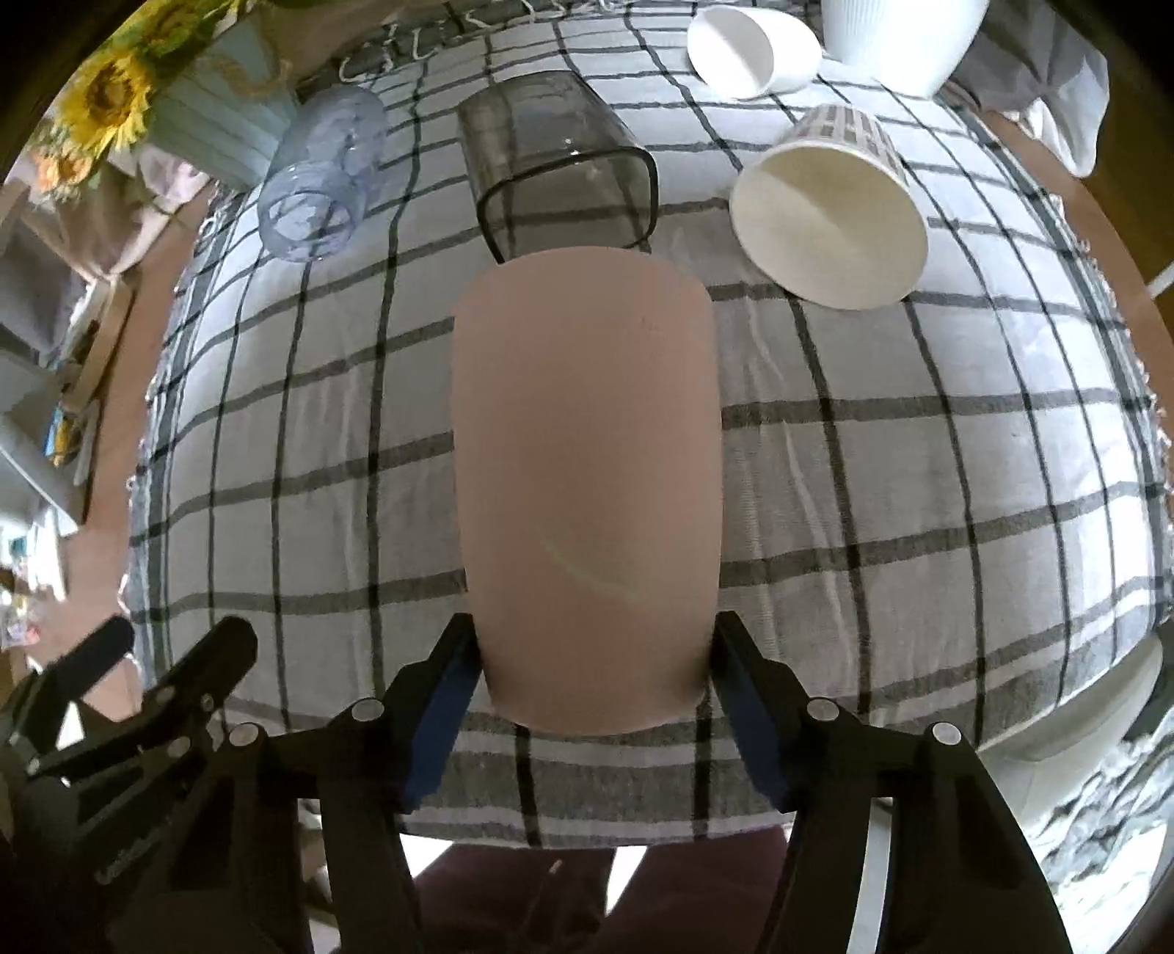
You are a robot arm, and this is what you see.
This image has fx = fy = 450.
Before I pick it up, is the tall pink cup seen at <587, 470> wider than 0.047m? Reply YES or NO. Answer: YES
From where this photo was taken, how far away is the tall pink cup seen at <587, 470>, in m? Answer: 0.088m
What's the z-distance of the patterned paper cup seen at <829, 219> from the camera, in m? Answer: 0.126m
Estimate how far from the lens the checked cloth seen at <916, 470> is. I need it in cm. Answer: 13.9cm
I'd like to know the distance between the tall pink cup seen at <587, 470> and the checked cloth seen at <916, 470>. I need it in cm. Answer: 13.3cm
